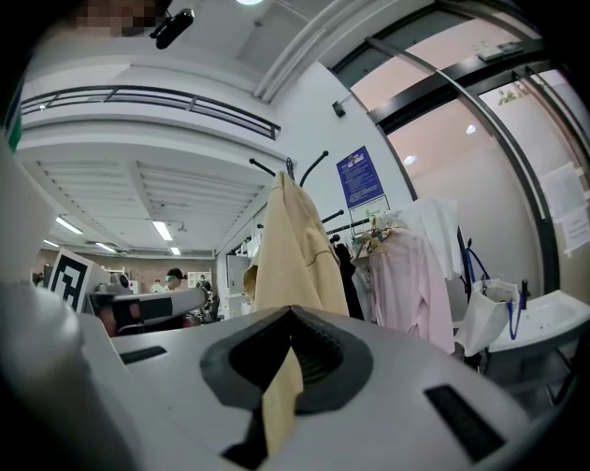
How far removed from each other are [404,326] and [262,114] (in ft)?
10.989

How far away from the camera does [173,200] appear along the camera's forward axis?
1.891 meters

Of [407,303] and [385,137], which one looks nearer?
[407,303]

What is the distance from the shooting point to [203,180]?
1.682 m

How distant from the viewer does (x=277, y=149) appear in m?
1.507

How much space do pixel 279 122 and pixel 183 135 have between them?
1855mm

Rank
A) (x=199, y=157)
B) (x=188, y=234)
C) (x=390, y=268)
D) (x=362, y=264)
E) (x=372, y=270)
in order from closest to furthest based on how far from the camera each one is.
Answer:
(x=390, y=268), (x=372, y=270), (x=362, y=264), (x=199, y=157), (x=188, y=234)

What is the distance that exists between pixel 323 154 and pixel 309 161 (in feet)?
3.778

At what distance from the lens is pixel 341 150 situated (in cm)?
112.8

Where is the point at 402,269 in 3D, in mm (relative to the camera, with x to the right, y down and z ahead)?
(531, 168, 591)

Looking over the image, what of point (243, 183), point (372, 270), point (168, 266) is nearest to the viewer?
point (372, 270)

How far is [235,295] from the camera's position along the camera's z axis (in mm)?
1314

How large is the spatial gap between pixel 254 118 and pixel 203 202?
1.639 m

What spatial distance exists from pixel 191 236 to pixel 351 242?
4250mm

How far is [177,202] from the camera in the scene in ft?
6.454

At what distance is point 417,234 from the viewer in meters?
0.527

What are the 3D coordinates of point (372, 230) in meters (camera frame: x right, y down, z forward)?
(0.447, -0.030, 0.756)

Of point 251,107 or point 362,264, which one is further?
point 251,107

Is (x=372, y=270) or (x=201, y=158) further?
(x=201, y=158)

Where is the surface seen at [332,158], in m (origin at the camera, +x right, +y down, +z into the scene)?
(0.354, -0.728, 1.214)

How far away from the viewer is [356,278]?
994 mm

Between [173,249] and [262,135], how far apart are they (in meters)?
4.603

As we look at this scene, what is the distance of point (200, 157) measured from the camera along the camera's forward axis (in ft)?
3.471
